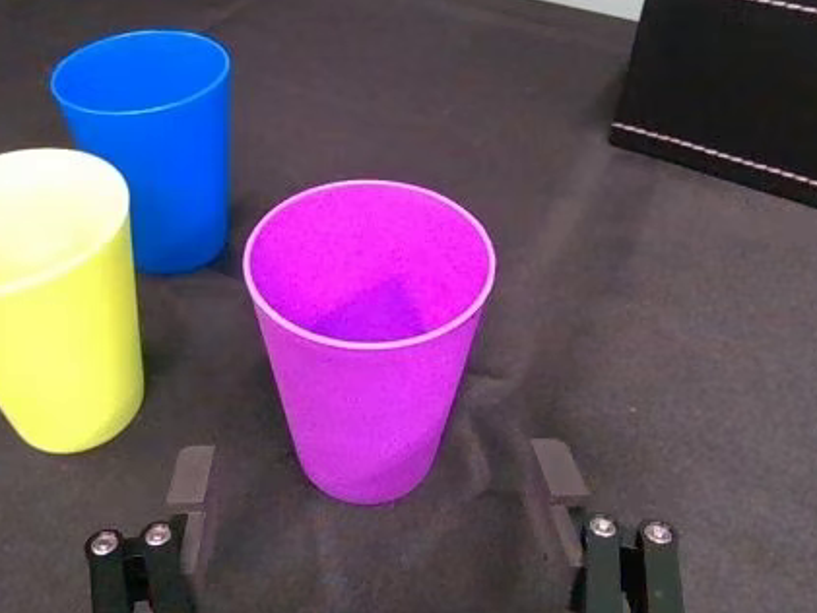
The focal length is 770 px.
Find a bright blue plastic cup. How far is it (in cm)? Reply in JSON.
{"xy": [150, 138], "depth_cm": 26.1}
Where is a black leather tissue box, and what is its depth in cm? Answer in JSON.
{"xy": [784, 70], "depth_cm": 31.2}
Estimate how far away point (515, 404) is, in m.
0.257
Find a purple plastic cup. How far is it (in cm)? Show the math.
Position in the image: (365, 270)
Opposite edges: (303, 464), (396, 182)
Span in the image = √((396 - 303)² + (464 - 182)²) = 297 px
Real span ≈ 8.7 cm
Distance = focal length × real span / span in the image = 770 × 8.7 / 297 = 22.6 cm
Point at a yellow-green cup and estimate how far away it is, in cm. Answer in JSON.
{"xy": [12, 245], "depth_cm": 24.4}
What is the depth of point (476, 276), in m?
0.201
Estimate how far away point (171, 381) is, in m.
0.269
